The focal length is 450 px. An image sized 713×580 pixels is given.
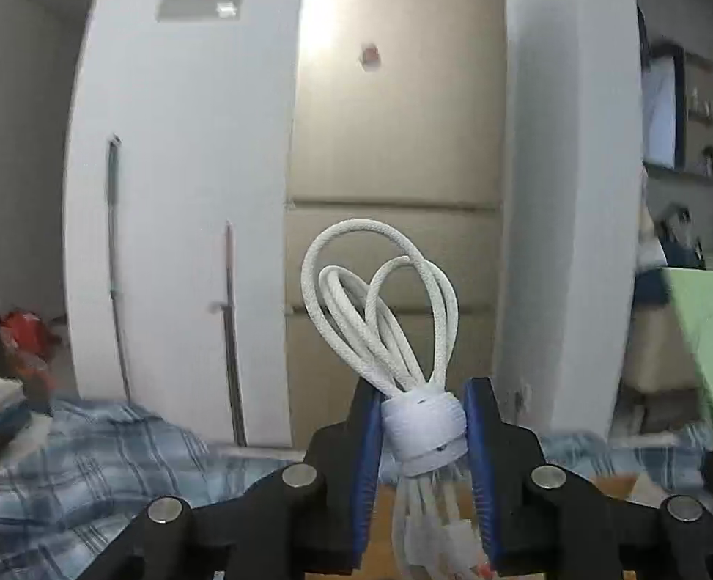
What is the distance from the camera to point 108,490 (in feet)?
0.85

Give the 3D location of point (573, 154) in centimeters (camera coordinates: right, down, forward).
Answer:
(61.6, -39.3, 114.8)

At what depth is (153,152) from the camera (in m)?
1.43

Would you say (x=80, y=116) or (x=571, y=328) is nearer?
(x=571, y=328)

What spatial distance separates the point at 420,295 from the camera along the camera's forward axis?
1.07m

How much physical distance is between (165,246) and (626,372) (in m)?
1.67

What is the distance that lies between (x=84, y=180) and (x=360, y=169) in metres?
1.12

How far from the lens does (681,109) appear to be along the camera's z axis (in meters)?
1.50

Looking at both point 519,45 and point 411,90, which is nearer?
point 411,90

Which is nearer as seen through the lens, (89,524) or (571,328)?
(89,524)

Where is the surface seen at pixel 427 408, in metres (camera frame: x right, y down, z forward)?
(0.019, 0.033, 0.121)

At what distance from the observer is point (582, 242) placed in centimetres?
115.9

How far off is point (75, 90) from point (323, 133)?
116.0 cm

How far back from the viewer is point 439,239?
1045 mm

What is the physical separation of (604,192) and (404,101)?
0.64 metres

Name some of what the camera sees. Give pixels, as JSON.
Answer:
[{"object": "coiled white cable", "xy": [385, 322]}]

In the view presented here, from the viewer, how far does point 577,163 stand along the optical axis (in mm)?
1131

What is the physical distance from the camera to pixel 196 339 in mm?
1550
